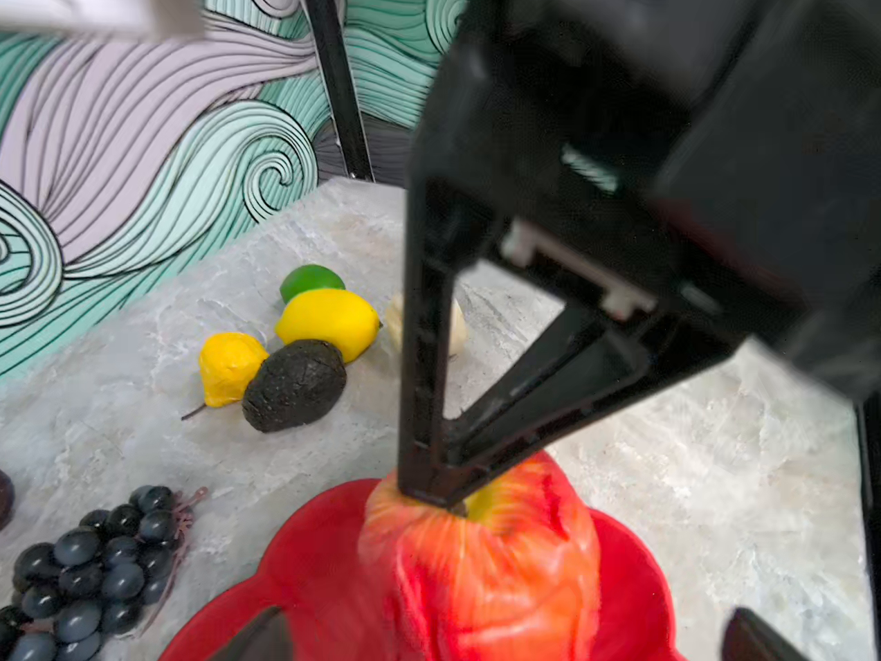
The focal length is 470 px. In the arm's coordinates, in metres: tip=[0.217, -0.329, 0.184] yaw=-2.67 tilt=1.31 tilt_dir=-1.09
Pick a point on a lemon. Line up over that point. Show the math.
Lemon: at (331, 315)
Where the gripper would land: (503, 650)
Offset right in the picture ≈ -0.151 m
Offset up in the picture ≈ 0.289 m
Picture right, in the arm's axes = (cos(yaw), sin(yaw)) = (cos(-2.67), sin(-2.67)) = (-0.891, -0.454)
Picture up, in the arm's axes = (-sin(yaw), cos(yaw)) = (0.454, -0.891)
Move = offset right × picture right + offset up × picture up = -0.151 × (-0.891, -0.454) + 0.289 × (0.454, -0.891) = (0.266, -0.189) m
New position = tip + move = (0.217, -0.329) + (0.266, -0.189) = (0.483, -0.518) m
Length of the move = √(0.266² + (-0.189)²) = 0.326 m
Lined up to begin with (within 0.02 m)? 0.326 ≥ 0.02, so no
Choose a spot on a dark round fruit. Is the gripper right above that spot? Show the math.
Dark round fruit: at (78, 545)
Where the gripper would land: (503, 650)
Offset right in the picture ≈ -0.232 m
Offset up in the picture ≈ 0.090 m
Picture right, in the arm's axes = (cos(yaw), sin(yaw)) = (cos(-2.67), sin(-2.67)) = (-0.891, -0.454)
Picture up, in the arm's axes = (-sin(yaw), cos(yaw)) = (0.454, -0.891)
Move = offset right × picture right + offset up × picture up = -0.232 × (-0.891, -0.454) + 0.090 × (0.454, -0.891) = (0.248, 0.025) m
New position = tip + move = (0.217, -0.329) + (0.248, 0.025) = (0.465, -0.304) m
Length of the move = √(0.248² + 0.025²) = 0.249 m
Lined up (within 0.02 m)? 0.249 ≥ 0.02, so no
